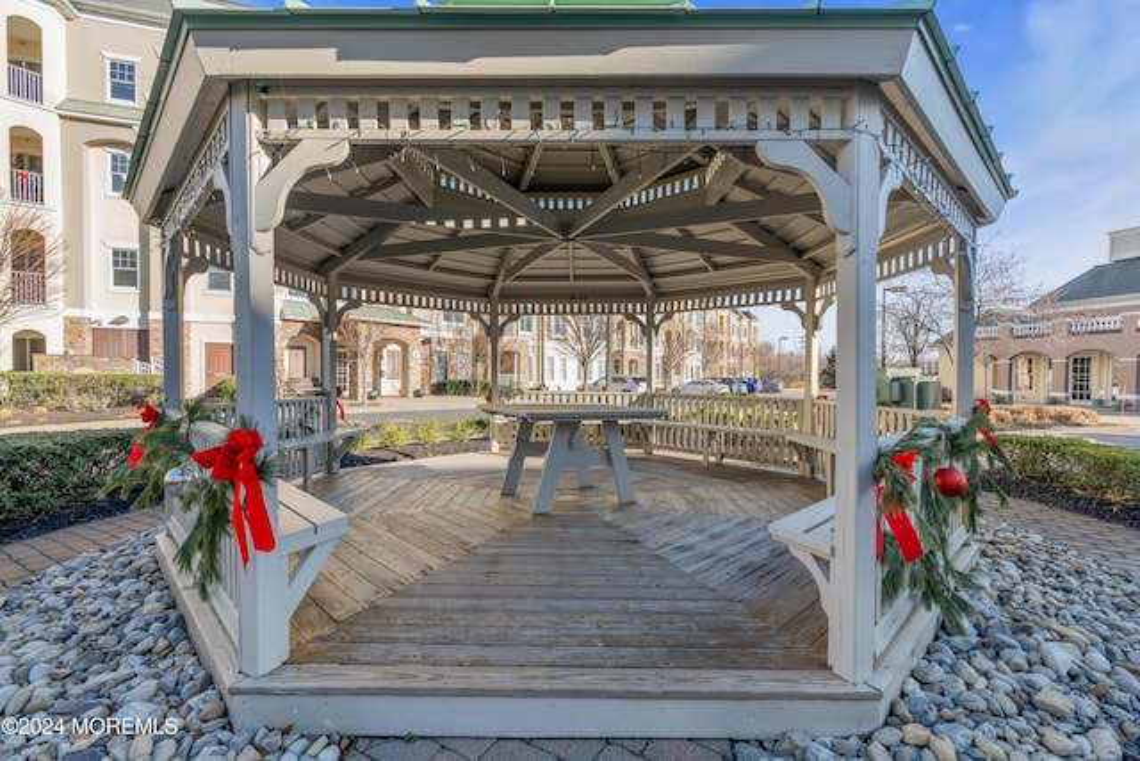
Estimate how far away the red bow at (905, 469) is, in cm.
221.3
